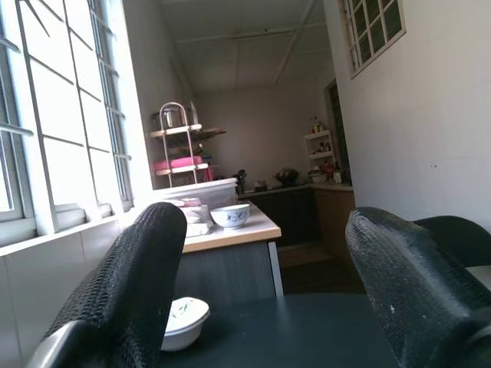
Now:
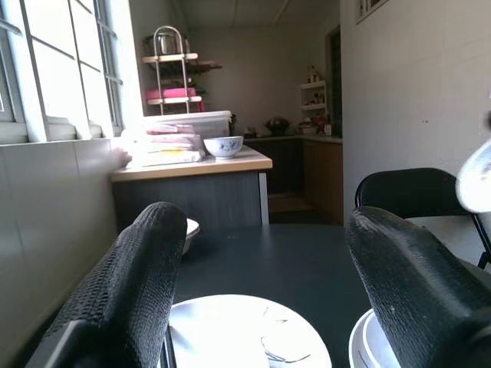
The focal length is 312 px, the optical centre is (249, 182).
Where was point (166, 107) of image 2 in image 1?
[175, 175]
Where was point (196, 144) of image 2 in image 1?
[204, 215]
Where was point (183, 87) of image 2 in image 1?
[190, 156]
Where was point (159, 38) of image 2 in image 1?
[165, 114]
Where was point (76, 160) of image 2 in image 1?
[82, 250]
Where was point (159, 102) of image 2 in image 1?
[167, 172]
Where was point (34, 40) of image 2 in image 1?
[45, 138]
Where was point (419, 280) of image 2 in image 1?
on the gripper
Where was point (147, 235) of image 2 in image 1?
on the gripper
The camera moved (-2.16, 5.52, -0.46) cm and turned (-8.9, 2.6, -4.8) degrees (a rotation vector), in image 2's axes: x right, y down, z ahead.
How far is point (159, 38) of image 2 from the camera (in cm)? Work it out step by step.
Same point in image 1: (165, 114)
Lens distortion: small
With the camera's turn undone = (165, 114) rotated by (8.9, -2.6, 4.8) degrees = (153, 52)
Disparity in y = 52 - 38 = 14 px
Pixels from centre = 52 - 182 = -130 px
Depth = (focal length * move down - pixels from centre * move ahead) / disparity = (312 * 5.52 - (-130) * (-0.46)) / 14 = (1722.24 - 59.8) / 14 = 1662.44 / 14 = 118.7 cm
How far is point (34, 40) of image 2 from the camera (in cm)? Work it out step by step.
Same point in image 1: (45, 138)
Lens distortion: small
With the camera's turn undone = (45, 138) rotated by (8.9, -2.6, 4.8) degrees = (22, 66)
Disparity in y = 66 - 40 = 26 px
Pixels from centre = 66 - 182 = -116 px
Depth = (focal length * move down - pixels from centre * move ahead) / disparity = (312 * 5.52 - (-116) * (-0.46)) / 26 = (1722.24 - 53.36) / 26 = 1668.88 / 26 = 64.2 cm
